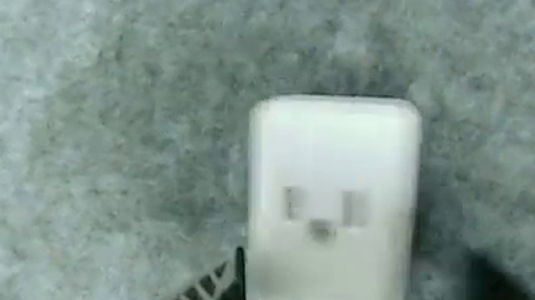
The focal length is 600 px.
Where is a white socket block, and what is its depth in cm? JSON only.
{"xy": [334, 161], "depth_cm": 11.0}
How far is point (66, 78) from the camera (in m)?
0.146
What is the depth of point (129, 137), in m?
0.145
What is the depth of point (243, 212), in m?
0.141
